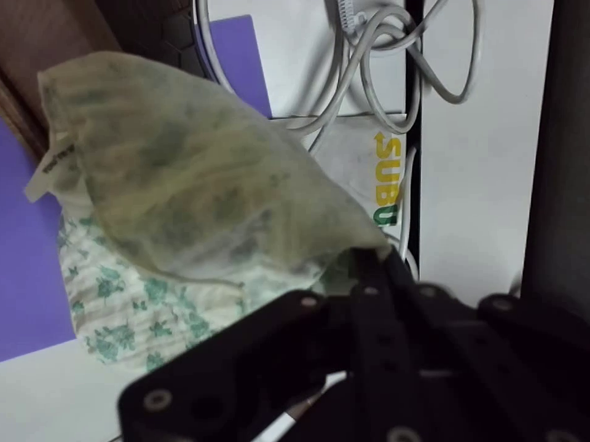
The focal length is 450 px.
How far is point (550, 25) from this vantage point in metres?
0.492

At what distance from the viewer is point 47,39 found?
20.6 cm

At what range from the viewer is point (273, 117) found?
43.9 centimetres

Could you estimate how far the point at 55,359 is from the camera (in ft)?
1.487

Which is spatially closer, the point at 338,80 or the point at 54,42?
the point at 54,42

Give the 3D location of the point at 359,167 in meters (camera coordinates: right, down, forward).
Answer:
(0.067, -0.057, 0.475)

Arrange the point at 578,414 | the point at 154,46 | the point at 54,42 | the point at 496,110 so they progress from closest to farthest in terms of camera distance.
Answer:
the point at 578,414 → the point at 54,42 → the point at 154,46 → the point at 496,110

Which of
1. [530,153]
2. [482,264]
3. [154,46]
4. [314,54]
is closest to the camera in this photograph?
[154,46]

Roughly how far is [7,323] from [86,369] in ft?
0.295

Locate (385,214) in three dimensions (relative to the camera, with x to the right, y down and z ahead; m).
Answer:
(0.100, -0.007, 0.500)

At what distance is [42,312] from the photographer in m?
0.434

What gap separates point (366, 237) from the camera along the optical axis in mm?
155

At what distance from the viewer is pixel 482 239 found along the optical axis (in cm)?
56.5

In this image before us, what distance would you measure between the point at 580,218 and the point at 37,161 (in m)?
0.571

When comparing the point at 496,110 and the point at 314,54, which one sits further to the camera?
the point at 496,110

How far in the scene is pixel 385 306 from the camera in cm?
11.9

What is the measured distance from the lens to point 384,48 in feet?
1.442

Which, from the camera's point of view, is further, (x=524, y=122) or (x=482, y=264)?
(x=482, y=264)

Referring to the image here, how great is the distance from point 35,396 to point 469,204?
523mm

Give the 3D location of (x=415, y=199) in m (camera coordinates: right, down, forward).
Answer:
(0.138, -0.025, 0.519)

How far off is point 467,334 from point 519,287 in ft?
1.913

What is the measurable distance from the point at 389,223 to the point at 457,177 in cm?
10.0

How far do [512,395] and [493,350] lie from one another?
0.016 metres
